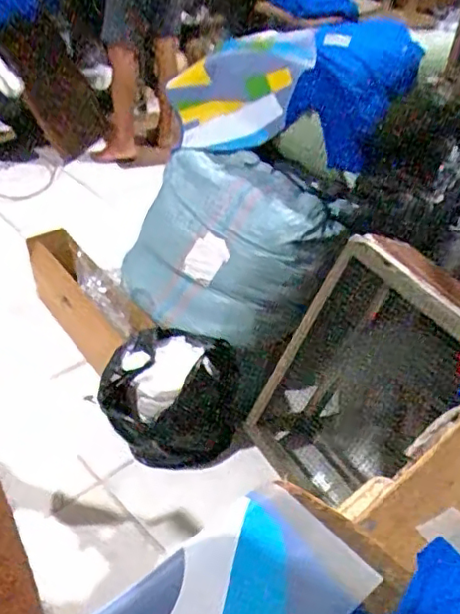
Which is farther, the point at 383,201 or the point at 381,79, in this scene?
the point at 383,201

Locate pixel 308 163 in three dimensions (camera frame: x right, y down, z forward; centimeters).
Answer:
(20.6, -37.4, 160.2)

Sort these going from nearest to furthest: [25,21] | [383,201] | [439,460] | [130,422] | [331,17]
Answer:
[439,460] < [130,422] < [383,201] < [331,17] < [25,21]

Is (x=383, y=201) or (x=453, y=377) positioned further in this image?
(x=383, y=201)

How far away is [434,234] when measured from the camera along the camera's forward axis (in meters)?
2.03

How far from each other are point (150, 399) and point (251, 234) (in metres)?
0.47

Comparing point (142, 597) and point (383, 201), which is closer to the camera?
point (142, 597)

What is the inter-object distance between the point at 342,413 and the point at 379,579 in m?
1.06

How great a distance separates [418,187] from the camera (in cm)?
181.5

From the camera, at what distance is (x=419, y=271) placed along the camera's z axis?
127.5 centimetres

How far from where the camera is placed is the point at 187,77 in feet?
6.07

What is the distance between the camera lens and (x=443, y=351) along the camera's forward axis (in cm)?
128.9

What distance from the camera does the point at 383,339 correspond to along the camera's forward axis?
1.38 metres

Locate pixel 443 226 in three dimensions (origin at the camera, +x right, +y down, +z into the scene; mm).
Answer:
(703, -264, 1990)

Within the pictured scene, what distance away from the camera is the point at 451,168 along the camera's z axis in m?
1.67

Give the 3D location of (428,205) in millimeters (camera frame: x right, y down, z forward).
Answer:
(616, -313, 1878)

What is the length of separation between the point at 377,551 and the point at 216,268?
1.08 meters

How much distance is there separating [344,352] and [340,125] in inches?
25.62

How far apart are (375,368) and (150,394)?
550 mm

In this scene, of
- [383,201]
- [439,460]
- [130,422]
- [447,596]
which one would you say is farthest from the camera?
[383,201]

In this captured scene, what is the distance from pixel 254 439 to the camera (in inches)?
61.23

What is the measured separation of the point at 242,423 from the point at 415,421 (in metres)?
0.44

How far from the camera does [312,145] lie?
1574 mm
